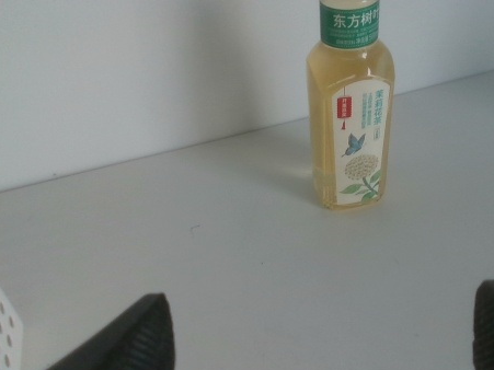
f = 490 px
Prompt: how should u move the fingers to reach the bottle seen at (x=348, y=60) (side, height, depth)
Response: right by 2.2 cm, up by 3.3 cm and forward by 24.1 cm

